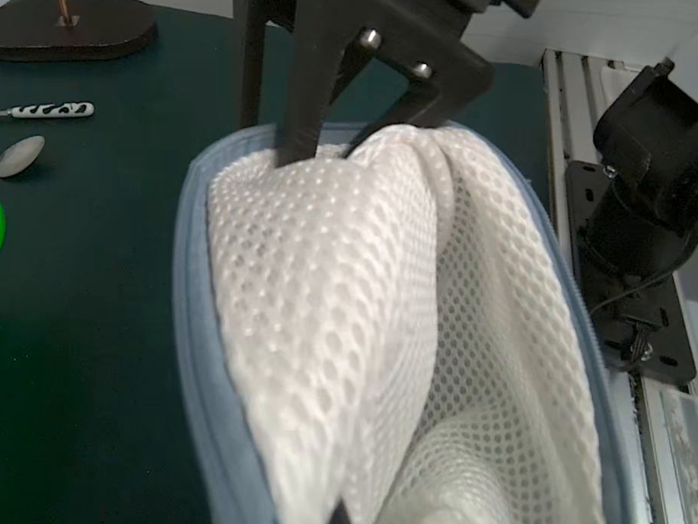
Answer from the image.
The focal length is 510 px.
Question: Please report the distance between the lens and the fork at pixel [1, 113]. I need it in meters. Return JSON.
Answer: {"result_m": 0.474}

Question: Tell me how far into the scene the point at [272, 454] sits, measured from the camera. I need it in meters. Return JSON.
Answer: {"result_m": 0.071}

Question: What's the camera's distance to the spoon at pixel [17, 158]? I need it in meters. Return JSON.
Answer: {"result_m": 0.429}

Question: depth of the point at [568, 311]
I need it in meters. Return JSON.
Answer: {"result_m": 0.150}

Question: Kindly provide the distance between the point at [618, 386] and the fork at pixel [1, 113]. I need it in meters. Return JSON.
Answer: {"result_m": 0.587}

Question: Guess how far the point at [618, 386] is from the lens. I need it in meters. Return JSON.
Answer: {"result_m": 0.391}

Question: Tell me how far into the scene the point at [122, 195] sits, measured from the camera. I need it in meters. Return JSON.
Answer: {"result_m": 0.435}

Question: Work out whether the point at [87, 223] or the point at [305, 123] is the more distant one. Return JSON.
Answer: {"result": "point at [87, 223]"}

